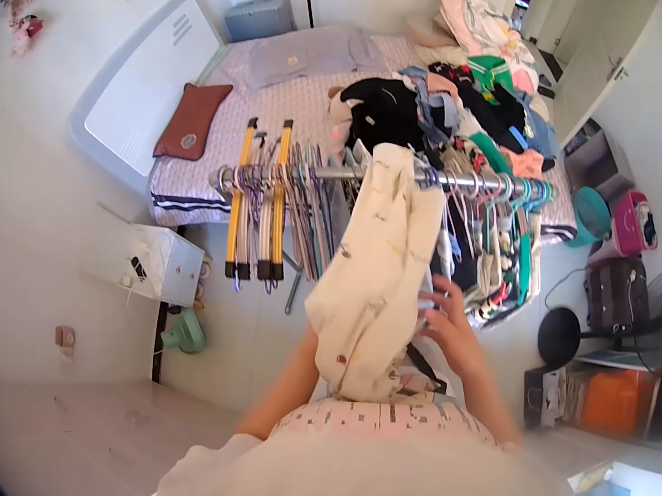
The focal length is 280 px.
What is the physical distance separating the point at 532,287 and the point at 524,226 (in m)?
0.158

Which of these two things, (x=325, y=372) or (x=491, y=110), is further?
(x=491, y=110)

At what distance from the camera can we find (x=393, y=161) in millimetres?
482

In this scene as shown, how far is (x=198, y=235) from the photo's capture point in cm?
151.5

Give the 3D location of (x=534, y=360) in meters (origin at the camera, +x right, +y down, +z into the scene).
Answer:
(1.012, 0.577, 1.040)

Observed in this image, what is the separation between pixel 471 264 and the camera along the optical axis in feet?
1.819

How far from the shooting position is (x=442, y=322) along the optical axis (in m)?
0.335

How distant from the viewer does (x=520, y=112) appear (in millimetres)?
868

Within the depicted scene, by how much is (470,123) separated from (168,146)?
1.293 metres

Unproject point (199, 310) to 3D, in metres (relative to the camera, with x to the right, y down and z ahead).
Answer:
(-0.729, 0.343, 1.390)

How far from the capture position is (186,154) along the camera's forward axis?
106.4cm

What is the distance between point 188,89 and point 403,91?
3.521ft

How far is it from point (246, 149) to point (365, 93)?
545mm

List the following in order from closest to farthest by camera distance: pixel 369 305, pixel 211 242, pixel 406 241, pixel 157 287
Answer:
pixel 369 305, pixel 406 241, pixel 157 287, pixel 211 242

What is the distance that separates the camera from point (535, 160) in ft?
2.839

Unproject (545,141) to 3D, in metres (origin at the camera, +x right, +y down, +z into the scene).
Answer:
(0.957, -0.478, 0.909)

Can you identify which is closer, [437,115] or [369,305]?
[369,305]

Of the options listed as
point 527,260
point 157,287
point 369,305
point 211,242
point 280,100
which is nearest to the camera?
point 369,305

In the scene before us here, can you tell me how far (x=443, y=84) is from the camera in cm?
85.4

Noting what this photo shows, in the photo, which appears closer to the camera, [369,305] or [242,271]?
[369,305]

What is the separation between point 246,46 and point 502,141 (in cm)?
144.5

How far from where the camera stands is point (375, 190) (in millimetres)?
406

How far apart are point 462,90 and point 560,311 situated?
132.4 centimetres
